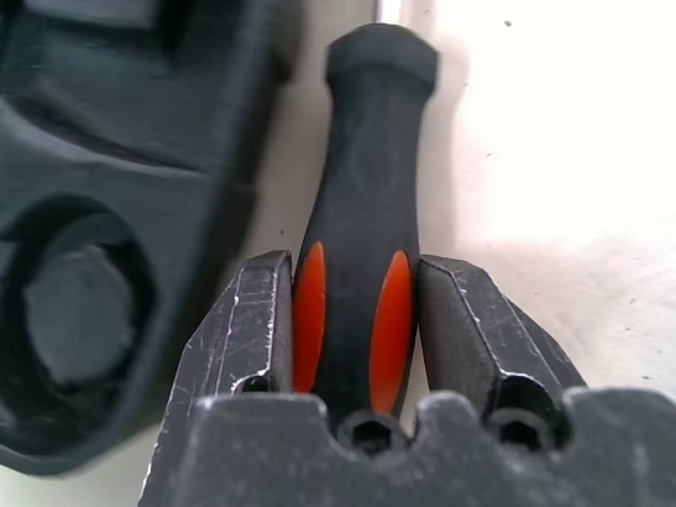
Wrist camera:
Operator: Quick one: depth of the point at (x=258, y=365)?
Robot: 2.4 in
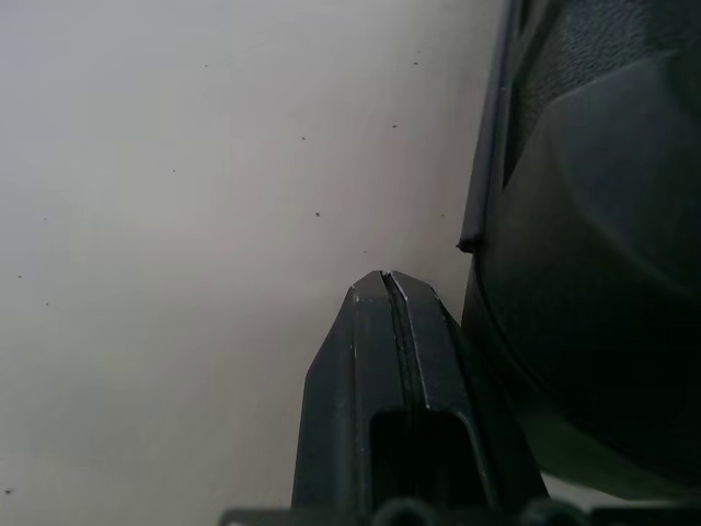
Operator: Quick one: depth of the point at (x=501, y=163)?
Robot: 3.1 in
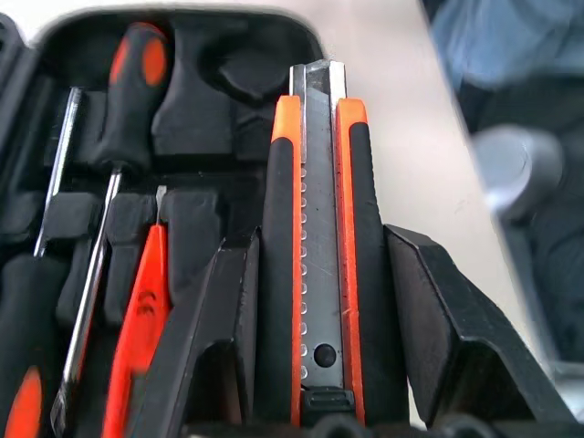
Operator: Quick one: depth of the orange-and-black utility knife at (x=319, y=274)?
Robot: 3.5 in
